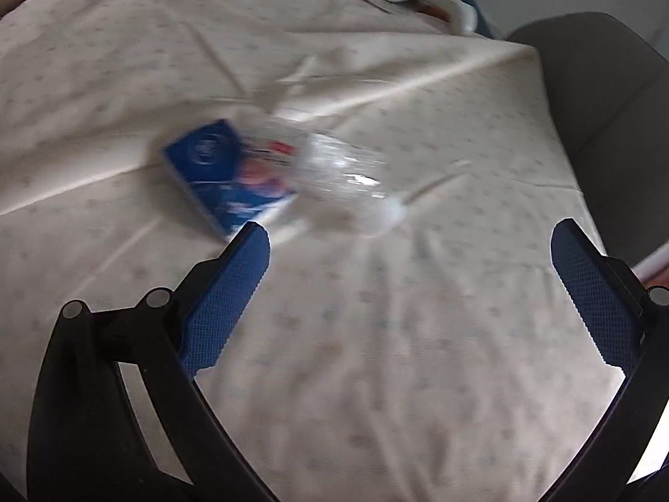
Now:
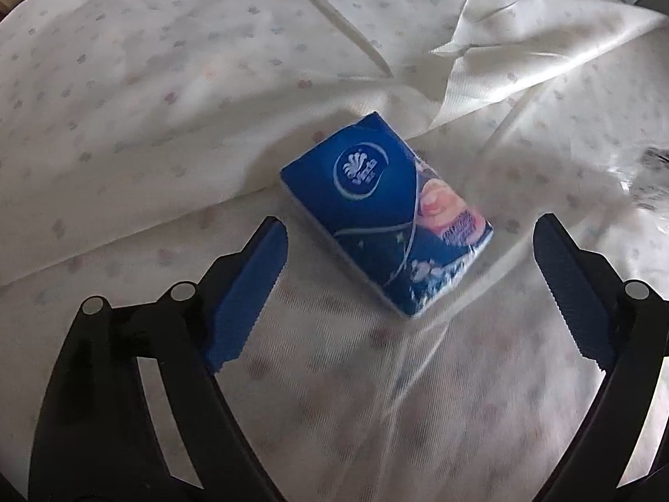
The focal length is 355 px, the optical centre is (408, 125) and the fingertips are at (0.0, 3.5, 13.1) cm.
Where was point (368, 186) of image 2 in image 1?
[213, 158]
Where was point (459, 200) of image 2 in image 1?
[271, 172]
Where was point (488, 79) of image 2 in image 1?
[316, 99]
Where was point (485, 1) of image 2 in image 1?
[331, 42]
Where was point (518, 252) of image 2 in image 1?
[317, 214]
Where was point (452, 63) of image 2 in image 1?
[290, 89]
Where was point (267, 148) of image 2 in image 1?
[157, 138]
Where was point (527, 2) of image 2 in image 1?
[371, 42]
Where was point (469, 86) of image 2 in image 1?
[300, 104]
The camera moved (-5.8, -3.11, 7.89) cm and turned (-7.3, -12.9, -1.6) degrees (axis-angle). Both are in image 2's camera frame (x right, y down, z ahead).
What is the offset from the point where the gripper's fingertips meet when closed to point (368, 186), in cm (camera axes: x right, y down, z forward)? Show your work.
In image 1: (213, 158)
Lens distortion: large, but it has little effect on this depth
Without the rotation = (213, 158) rotated by (7.3, 12.9, 1.6) degrees = (307, 108)
Disparity in y = 108 − 186 = -78 px
Pixels from centre = 108 − 125 = -17 px
Depth = (focal length × move down − pixels from centre × move ahead) ÷ disparity = (355 × (-3.11) − (-17) × 7.89) ÷ (-78) = (-1104.05 − (-134.13)) ÷ (-78) = -969.92 ÷ (-78) = 12.4 cm
Right of the camera = (x − centre x) × depth ÷ focal length = (368 − 408) × 12.4 ÷ 355 = -1.4 cm
Down from the camera = (y − centre y) × depth ÷ focal length = (186 − 125) × 12.4 ÷ 355 = 2.1 cm
Offset = (right, down, depth) − fingertips = (-1.4, 2.1, 12.4) − (0.0, 3.5, 13.1) = (-1.4, -1.4, -0.7) cm
Is that point where the fingertips would close? maybe
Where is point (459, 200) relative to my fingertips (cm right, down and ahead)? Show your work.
In image 1: (271, 172)
Lens distortion: too large to triangulate
Depth by eye ≈ 14.0 cm
Right of the camera ≈ 2.1 cm
Down from the camera ≈ 3.1 cm
Offset = (right, down, depth) − fingertips = (2.1, 3.1, 14.0) − (0.0, 3.5, 13.1) = (2.1, -0.4, 0.9) cm
Is that point where the fingertips would close? maybe
